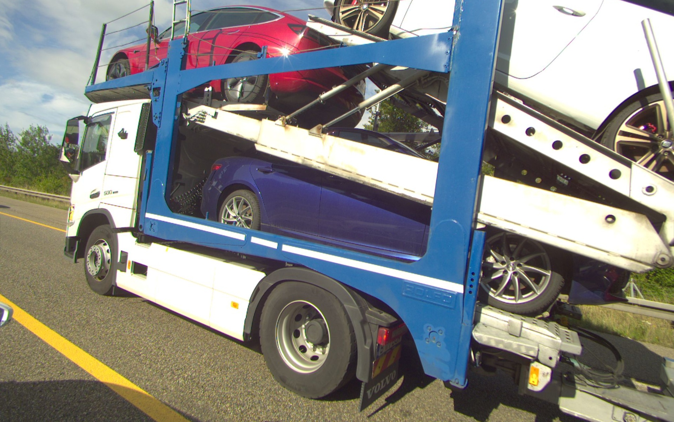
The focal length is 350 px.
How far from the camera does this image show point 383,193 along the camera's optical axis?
301cm

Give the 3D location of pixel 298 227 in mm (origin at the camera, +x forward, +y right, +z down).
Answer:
(3343, -386, 66)

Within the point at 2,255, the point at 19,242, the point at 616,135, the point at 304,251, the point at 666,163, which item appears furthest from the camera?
the point at 19,242

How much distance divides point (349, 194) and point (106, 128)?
4489 millimetres

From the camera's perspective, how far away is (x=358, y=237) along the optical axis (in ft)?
9.98

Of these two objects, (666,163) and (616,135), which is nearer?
(666,163)

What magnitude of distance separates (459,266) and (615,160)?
1.09m

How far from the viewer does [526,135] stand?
2.27 metres

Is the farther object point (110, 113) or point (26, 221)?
point (26, 221)

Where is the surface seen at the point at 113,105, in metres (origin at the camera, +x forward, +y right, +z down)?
(5.06, -3.29, -1.61)

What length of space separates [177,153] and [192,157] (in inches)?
38.1

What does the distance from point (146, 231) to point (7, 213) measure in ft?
48.4

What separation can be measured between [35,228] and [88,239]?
26.3 ft

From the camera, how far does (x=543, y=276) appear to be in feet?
7.85

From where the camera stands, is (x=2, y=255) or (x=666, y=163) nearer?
(x=666, y=163)

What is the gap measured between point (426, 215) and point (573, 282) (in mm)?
1075

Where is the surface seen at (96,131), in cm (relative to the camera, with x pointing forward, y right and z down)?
(525, -368, -129)

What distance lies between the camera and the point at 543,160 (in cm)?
373

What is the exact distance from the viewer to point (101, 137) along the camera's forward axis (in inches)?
212

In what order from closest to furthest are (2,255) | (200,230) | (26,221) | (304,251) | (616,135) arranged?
(616,135)
(304,251)
(200,230)
(2,255)
(26,221)

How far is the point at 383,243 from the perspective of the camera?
297cm

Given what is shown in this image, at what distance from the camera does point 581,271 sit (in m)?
2.22

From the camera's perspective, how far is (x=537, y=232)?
7.25 feet
